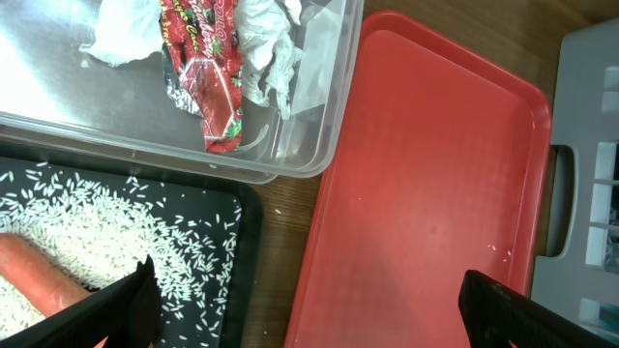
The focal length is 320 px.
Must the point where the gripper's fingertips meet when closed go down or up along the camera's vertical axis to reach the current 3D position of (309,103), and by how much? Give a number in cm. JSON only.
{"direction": "up", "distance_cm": 8.6}

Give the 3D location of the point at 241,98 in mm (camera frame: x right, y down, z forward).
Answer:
(-52, -58, 235)

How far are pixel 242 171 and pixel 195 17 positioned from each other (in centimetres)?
11.9

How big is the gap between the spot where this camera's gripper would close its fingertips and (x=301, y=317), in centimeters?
21.6

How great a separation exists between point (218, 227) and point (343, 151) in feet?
0.445

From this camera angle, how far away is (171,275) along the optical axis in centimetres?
24.8

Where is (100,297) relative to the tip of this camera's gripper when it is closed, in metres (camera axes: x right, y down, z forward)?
(-0.048, -0.005, -0.022)

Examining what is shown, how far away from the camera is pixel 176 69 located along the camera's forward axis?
220mm

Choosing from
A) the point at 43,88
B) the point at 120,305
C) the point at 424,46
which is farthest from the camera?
the point at 424,46

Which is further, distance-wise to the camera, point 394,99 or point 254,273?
point 394,99

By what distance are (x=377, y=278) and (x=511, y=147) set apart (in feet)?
0.795

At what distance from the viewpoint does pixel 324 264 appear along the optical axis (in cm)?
29.7

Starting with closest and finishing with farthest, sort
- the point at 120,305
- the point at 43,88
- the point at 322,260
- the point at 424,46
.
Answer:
the point at 120,305
the point at 43,88
the point at 322,260
the point at 424,46

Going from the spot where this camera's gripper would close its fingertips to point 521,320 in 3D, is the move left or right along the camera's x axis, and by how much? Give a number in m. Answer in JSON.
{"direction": "right", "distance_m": 0.047}

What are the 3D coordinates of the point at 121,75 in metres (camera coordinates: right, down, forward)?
(-0.143, -0.075, 0.236)

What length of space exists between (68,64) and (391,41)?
0.285m

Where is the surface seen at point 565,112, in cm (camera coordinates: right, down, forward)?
(34.0, -8.4, 41.3)

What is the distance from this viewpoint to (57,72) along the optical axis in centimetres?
22.2

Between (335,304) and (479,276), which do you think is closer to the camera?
(479,276)

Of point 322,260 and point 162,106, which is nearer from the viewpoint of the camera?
point 162,106

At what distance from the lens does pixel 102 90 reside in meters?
0.231

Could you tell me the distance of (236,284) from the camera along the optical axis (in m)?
0.267

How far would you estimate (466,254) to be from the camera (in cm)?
36.2

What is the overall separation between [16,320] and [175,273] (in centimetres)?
10.0

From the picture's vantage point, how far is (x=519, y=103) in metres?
0.398

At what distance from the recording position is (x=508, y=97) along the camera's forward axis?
39.0 cm

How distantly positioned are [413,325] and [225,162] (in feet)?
0.868
